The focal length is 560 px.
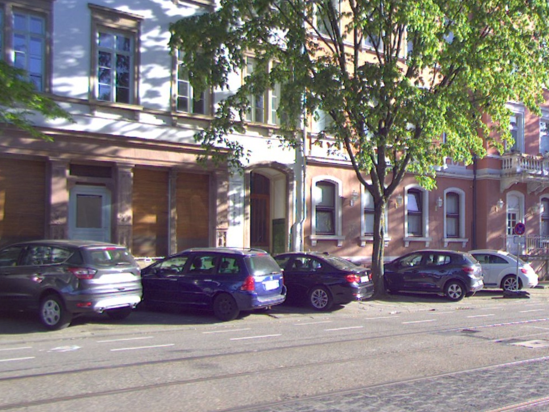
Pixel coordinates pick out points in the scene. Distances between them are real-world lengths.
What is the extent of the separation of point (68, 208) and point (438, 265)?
11458mm

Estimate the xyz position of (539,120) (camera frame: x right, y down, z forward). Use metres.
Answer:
(14.30, -4.53, 28.72)

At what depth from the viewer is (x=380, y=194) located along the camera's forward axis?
1694 cm

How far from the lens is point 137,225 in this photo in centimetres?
1886

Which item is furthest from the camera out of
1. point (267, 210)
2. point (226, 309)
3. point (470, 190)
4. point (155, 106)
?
point (470, 190)

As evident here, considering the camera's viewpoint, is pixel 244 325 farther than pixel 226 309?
No

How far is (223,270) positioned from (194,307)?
1626 mm

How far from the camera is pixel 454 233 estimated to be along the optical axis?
2456cm

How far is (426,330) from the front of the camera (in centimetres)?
955

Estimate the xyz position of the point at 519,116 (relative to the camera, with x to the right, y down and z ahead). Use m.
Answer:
(12.01, -4.29, 26.19)

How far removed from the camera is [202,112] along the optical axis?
772 inches

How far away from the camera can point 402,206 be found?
76.9 ft

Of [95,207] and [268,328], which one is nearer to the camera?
[268,328]

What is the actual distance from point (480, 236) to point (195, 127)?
13694 millimetres

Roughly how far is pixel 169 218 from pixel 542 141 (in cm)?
1935

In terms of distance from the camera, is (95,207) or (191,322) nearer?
(191,322)

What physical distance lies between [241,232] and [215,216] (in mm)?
1090

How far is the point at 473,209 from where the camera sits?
82.7ft

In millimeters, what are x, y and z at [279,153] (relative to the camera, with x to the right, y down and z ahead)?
(240, -1838, 20984)

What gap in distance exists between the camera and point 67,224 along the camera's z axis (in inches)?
715

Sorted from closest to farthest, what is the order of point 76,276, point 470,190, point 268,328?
1. point 268,328
2. point 76,276
3. point 470,190

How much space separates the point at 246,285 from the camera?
42.1 feet

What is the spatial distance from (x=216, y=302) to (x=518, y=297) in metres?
9.68
